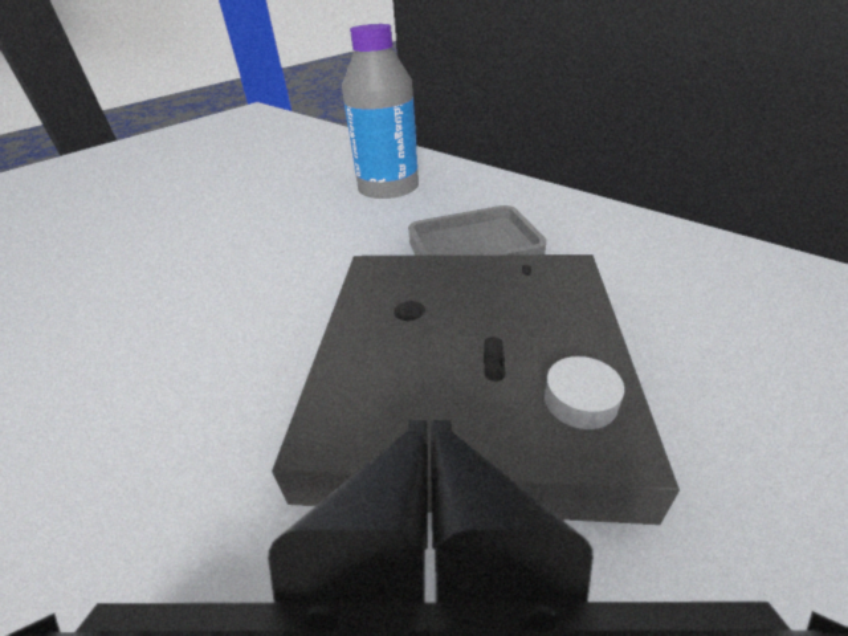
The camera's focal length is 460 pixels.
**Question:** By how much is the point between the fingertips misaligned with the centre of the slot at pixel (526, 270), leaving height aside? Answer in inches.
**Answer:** 5.6

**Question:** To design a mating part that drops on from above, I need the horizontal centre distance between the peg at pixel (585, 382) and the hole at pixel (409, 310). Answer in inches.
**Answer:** 3.6

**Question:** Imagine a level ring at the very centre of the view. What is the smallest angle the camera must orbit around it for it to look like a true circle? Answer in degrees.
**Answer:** 50

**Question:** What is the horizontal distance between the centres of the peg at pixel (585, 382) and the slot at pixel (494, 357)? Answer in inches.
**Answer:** 1.6

